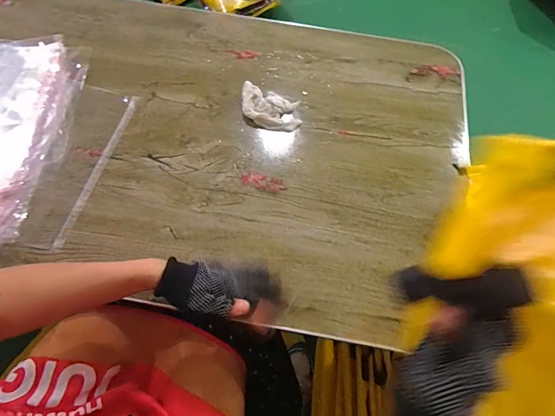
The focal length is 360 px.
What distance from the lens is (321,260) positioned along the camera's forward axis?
0.534 m

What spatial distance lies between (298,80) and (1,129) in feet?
1.709

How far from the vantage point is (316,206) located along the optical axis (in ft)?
1.886

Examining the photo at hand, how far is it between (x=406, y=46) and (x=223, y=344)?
0.664 m

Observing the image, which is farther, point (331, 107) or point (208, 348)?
point (331, 107)

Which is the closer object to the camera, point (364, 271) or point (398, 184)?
point (364, 271)

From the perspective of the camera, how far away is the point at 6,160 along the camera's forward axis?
1.903ft

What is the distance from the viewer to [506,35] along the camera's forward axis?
1.476 m

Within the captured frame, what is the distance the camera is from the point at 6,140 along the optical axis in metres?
0.602

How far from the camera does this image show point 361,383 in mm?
738

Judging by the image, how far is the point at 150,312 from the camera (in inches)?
21.17

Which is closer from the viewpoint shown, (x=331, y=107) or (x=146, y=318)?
(x=146, y=318)

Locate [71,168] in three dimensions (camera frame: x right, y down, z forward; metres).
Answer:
(-0.333, -0.064, 0.590)

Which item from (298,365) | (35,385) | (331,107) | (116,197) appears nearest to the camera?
(35,385)

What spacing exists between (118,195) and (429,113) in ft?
1.806

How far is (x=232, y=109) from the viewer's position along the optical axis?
0.651 m

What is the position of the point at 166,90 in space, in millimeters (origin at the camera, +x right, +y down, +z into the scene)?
(-203, -215, 668)

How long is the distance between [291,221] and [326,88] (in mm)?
288

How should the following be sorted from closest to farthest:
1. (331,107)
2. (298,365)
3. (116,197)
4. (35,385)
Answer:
(35,385)
(116,197)
(331,107)
(298,365)

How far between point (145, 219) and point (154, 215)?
1.4cm

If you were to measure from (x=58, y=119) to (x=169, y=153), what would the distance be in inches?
8.17

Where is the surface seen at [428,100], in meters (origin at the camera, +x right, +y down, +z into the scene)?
(0.278, -0.198, 0.672)

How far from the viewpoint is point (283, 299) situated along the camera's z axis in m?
0.505
